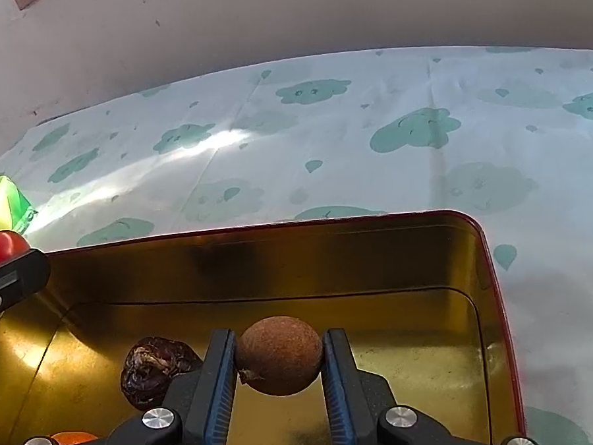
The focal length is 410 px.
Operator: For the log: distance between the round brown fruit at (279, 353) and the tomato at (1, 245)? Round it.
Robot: about 5 inches
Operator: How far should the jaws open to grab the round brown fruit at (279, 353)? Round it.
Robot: about 1 inch
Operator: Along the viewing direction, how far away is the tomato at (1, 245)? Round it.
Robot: about 6 inches
